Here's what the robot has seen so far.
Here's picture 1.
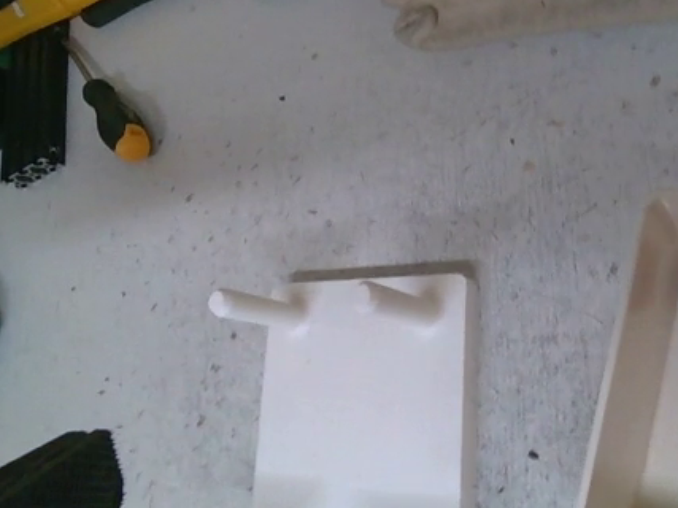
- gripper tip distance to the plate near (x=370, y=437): 21.4 centimetres.
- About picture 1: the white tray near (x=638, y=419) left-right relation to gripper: Right.
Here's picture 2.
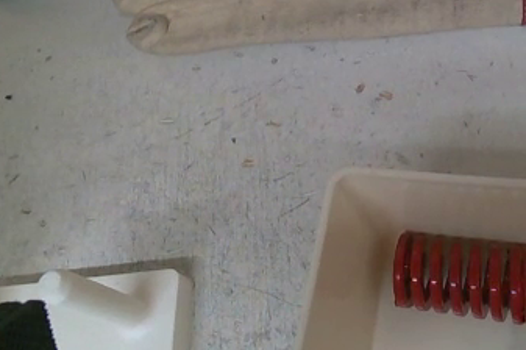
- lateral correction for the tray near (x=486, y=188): Right: 5.1 centimetres.
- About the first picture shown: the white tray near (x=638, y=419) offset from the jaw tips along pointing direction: 10.9 centimetres.
